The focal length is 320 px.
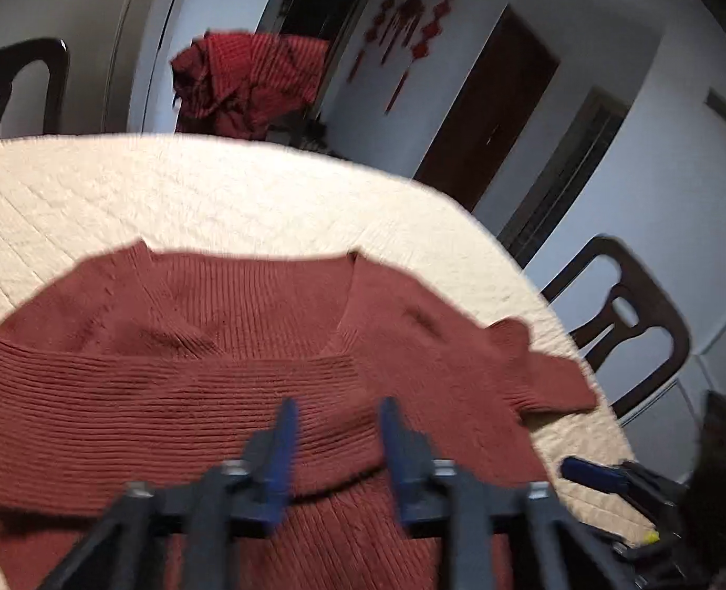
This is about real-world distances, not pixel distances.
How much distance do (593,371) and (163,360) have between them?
78.0 cm

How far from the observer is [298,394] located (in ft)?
0.51

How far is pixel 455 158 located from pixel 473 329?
2.51 meters

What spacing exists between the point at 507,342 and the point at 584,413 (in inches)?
5.86

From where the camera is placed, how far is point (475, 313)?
1.009 feet

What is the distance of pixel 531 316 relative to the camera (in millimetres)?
373

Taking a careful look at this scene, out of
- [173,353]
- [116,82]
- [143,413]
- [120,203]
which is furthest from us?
[116,82]

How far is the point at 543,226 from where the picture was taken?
2370 millimetres

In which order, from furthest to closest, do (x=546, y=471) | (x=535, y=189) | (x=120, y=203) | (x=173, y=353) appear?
(x=535, y=189), (x=120, y=203), (x=546, y=471), (x=173, y=353)

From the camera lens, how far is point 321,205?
33.4 centimetres

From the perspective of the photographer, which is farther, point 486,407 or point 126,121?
point 126,121

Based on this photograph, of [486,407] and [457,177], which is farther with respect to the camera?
[457,177]

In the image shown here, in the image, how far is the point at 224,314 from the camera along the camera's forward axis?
6.89 inches

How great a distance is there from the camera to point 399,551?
11.5cm

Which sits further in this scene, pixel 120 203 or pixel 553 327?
pixel 553 327

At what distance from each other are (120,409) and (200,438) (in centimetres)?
3.9

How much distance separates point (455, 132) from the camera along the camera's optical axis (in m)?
2.19

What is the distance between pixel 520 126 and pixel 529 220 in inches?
32.84

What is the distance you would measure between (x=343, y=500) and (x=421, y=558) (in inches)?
1.99

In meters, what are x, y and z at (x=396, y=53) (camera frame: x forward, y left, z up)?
(2.135, -0.328, 2.022)

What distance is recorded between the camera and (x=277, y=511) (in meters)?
0.07

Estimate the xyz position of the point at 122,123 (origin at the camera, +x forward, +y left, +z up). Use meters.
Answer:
(0.597, 0.627, 0.483)

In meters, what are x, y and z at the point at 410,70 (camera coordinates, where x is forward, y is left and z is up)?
(2.101, -0.414, 1.792)
